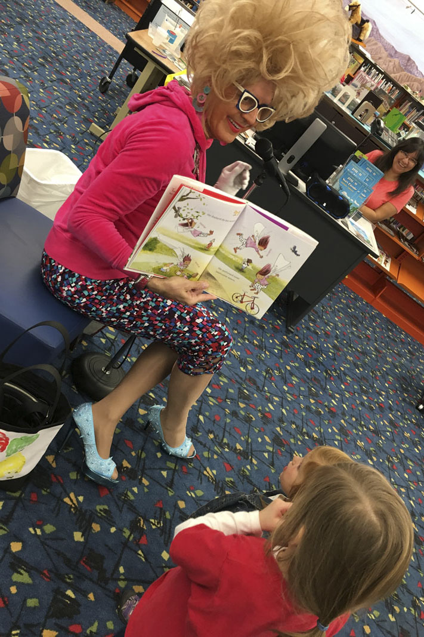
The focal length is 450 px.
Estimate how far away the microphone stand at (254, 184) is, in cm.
154.1
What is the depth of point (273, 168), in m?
1.648
